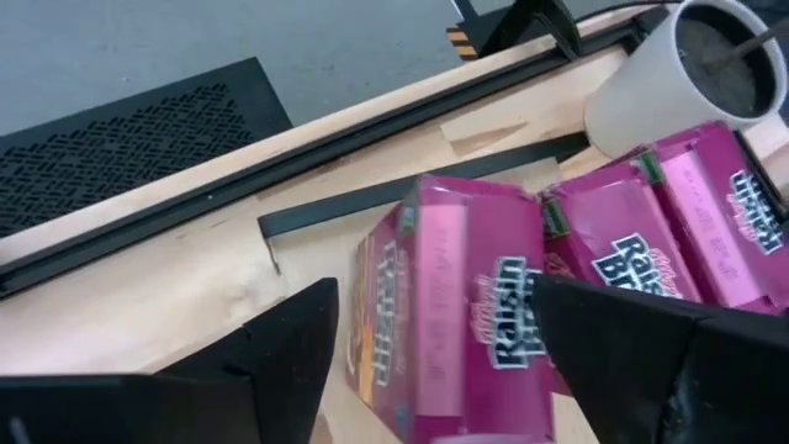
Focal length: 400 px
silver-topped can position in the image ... Silver-topped can not visible.
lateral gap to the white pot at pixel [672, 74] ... Right by 248 millimeters.
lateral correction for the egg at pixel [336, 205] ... Egg not found.
